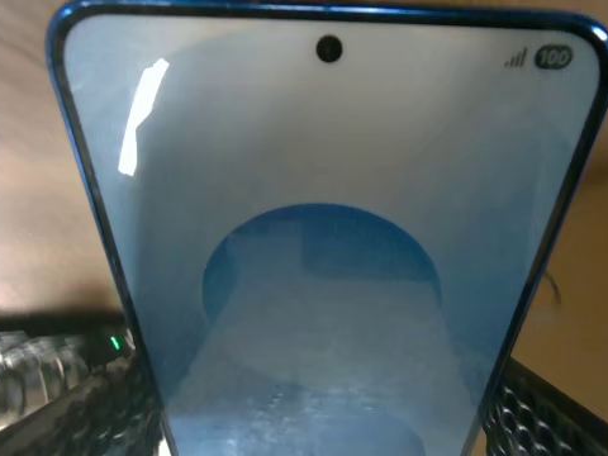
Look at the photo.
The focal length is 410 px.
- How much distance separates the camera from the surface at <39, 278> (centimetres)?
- Close to 37.1cm.
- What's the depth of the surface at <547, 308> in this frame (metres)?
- Looks like 0.763m.
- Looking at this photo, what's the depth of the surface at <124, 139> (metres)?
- 0.063m or so.
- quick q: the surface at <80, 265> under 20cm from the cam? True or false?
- false
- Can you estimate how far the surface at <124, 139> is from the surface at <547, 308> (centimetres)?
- approx 87.6cm
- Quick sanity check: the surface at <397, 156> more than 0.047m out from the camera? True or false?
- true
